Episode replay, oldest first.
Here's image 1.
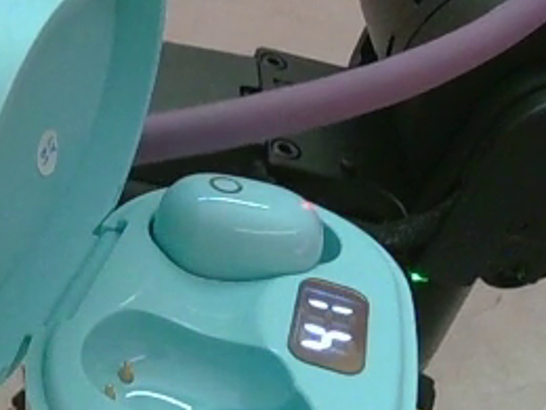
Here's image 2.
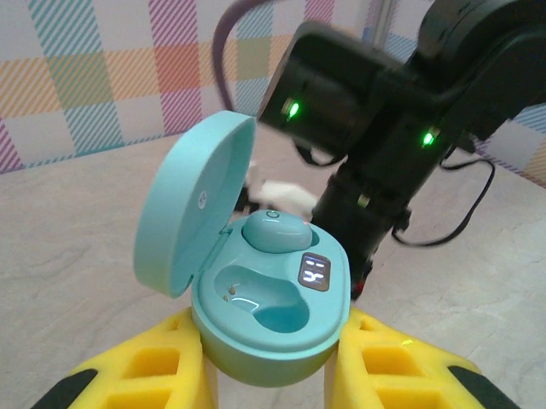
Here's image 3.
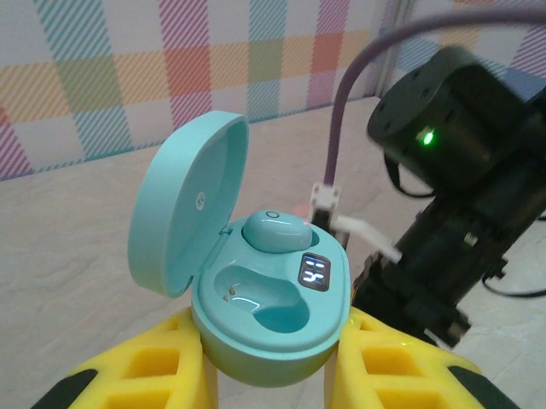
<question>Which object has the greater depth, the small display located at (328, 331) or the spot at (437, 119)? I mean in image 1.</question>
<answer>spot at (437, 119)</answer>
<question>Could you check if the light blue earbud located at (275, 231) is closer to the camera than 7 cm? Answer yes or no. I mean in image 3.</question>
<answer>No.</answer>
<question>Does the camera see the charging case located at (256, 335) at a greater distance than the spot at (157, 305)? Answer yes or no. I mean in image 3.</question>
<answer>No.</answer>
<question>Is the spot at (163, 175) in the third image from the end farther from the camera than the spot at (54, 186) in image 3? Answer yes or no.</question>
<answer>No.</answer>
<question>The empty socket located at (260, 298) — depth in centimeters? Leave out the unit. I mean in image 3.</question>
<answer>8.6</answer>
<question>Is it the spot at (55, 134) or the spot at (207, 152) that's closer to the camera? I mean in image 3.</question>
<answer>spot at (207, 152)</answer>
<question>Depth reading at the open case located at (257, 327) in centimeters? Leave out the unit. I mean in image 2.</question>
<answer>7.2</answer>
